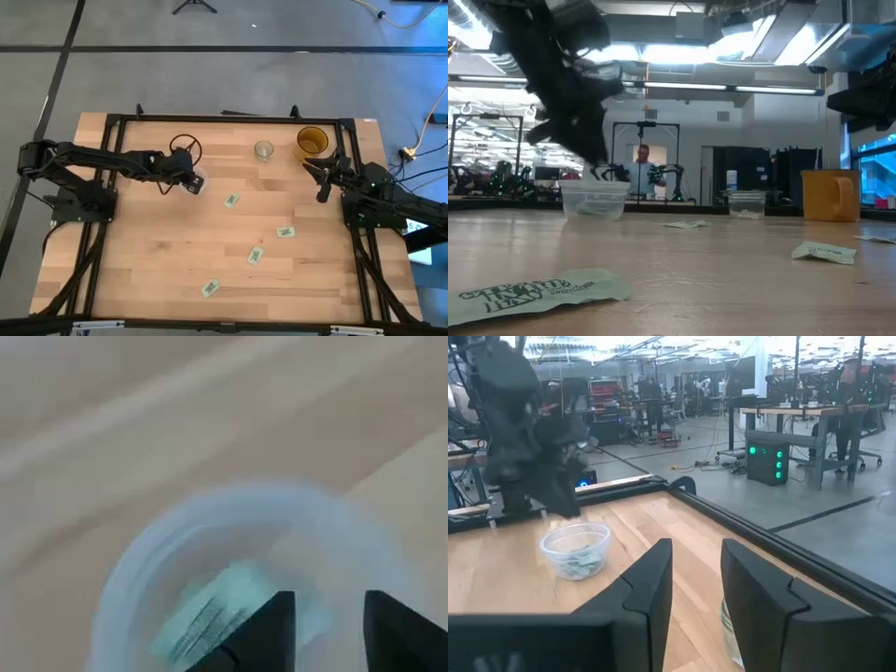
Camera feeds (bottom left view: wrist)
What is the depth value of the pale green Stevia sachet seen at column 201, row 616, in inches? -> Maybe 7 inches.
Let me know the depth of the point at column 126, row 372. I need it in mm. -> 214 millimetres.
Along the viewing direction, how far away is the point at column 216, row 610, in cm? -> About 19 centimetres.
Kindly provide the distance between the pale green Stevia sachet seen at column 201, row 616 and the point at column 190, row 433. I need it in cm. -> Approximately 8 centimetres.
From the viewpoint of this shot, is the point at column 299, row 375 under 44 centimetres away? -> yes
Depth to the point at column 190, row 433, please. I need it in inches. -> Looks like 8 inches.
